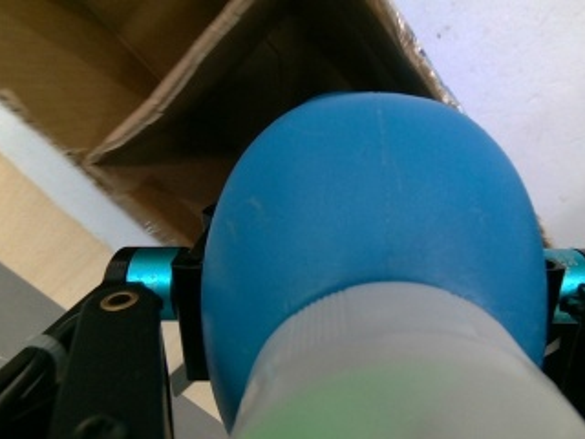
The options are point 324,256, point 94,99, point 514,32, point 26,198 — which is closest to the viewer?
point 324,256

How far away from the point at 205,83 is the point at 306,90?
109 millimetres

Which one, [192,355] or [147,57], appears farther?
[147,57]

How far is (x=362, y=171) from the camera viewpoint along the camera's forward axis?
8.2 centimetres

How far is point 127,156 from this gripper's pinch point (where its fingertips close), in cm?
8.6

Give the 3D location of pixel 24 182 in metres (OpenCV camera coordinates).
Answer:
(-0.198, -0.028, 0.301)

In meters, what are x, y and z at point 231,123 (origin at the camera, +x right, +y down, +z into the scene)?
(-0.042, -0.067, 0.276)

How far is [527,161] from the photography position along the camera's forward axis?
284 millimetres

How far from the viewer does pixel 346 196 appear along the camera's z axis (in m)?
0.081

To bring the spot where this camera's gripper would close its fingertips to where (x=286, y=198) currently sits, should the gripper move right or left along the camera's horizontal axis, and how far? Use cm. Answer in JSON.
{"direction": "left", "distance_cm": 1.8}

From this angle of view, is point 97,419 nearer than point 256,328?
Yes

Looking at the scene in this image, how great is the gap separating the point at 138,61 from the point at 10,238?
17.6 centimetres

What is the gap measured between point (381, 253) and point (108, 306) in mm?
57

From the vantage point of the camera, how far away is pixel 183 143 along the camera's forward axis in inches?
8.10

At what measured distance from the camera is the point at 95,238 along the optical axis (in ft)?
1.032

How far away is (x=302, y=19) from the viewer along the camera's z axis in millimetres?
256

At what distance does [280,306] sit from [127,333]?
29 millimetres

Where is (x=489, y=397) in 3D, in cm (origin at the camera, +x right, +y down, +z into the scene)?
(2.5, 2.3, 4.9)

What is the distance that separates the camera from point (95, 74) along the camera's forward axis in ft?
0.602

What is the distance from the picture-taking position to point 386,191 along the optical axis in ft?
0.262

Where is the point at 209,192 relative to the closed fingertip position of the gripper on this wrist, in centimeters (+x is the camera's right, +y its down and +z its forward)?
(-5.5, -1.9, 7.6)

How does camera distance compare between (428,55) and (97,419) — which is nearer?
(97,419)

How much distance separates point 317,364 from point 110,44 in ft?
0.796

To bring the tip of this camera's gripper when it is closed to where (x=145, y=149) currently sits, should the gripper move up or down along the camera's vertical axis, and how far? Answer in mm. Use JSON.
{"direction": "up", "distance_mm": 34}

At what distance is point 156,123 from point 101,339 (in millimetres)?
83

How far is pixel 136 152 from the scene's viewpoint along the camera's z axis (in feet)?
0.499

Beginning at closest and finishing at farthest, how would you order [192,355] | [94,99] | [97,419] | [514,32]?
[97,419] → [192,355] → [94,99] → [514,32]
